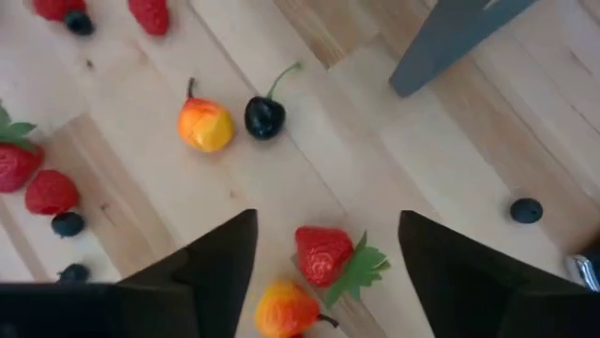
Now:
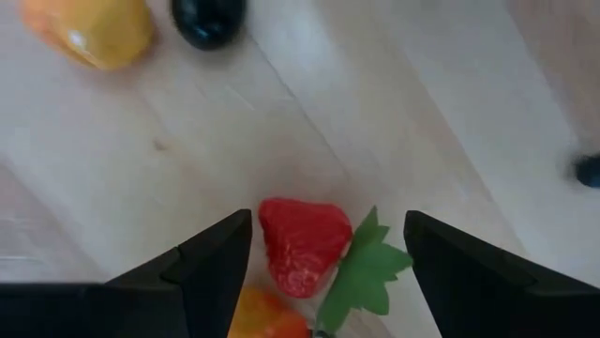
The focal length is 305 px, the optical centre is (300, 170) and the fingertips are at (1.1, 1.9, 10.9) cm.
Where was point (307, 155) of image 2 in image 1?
[321, 201]
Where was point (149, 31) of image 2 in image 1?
[233, 131]
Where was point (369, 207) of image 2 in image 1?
[362, 231]
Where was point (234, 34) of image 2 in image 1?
[278, 131]
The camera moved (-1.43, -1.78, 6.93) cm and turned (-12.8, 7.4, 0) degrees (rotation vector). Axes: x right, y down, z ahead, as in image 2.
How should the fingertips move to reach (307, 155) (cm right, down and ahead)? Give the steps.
Same point in image 1: (321, 201)
Lens distortion: small
With the camera's turn undone = (321, 201) rotated by (12.8, -7.4, 0) degrees = (281, 132)
Disparity in x = 281 − 307 = -26 px
Pixels from centre = 281 − 300 = -19 px
Depth = (focal length × move right − pixels from centre × move ahead) ÷ disparity = (305 × (-1.43) − (-19) × 6.93) ÷ (-26) = (-436.15 − (-131.67)) ÷ (-26) = -304.48 ÷ (-26) = 11.7 cm
Right of the camera = (x − centre x) × depth ÷ focal length = (307 − 300) × 11.7 ÷ 305 = 0.3 cm
Down from the camera = (y − centre y) × depth ÷ focal length = (155 − 170) × 11.7 ÷ 305 = -0.6 cm
From the fingertips = (right, down, depth) − fingertips = (0.3, -0.6, 11.7) − (1.1, 1.9, 10.9) = (-0.8, -2.5, 0.8) cm
Between the fingers? no
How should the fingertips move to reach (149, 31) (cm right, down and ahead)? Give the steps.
Same point in image 1: (233, 131)
Lens distortion: small
With the camera's turn undone = (233, 131) rotated by (12.8, -7.4, 0) degrees = (185, 55)
Disparity in x = 185 − 149 = 36 px
Pixels from centre = 185 − 300 = -115 px
Depth = (focal length × move right − pixels from centre × move ahead) ÷ disparity = (305 × (-1.43) − (-115) × 6.93) ÷ 36 = (-436.15 − (-796.95)) ÷ 36 = 360.8 ÷ 36 = 10.0 cm
Right of the camera = (x − centre x) × depth ÷ focal length = (149 − 300) × 10.0 ÷ 305 = -5.0 cm
Down from the camera = (y − centre y) × depth ÷ focal length = (31 − 170) × 10.0 ÷ 305 = -4.6 cm
From the fingertips = (right, down, depth) − fingertips = (-5.0, -4.6, 10.0) − (1.1, 1.9, 10.9) = (-6.1, -6.5, -0.9) cm
Between the fingers? no
